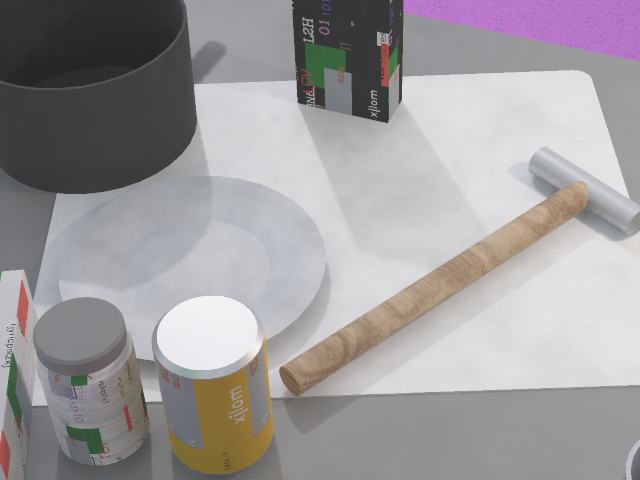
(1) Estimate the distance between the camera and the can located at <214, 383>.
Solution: About 75.7 centimetres
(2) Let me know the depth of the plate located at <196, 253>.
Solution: About 98.6 centimetres
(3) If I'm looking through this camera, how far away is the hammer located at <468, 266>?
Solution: About 93.7 centimetres
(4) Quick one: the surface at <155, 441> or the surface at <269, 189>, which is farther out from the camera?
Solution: The surface at <269, 189>
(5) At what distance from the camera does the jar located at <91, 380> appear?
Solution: About 77.2 centimetres
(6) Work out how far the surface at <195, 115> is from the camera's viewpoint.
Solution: About 111.2 centimetres
